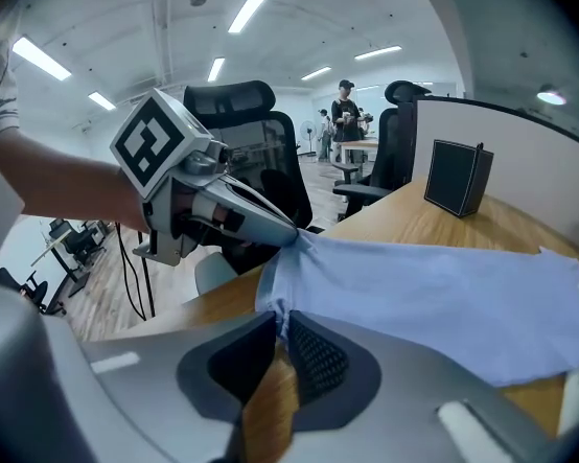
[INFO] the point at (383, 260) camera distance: 15.1 cm.
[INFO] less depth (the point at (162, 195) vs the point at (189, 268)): The point at (162, 195).
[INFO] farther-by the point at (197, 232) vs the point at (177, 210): 2.9 cm.
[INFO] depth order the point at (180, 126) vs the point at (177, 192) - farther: The point at (177, 192).
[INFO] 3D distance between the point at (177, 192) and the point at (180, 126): 5.0 cm.
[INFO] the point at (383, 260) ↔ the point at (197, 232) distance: 19.5 cm.
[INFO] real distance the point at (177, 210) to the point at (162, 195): 1.9 cm.
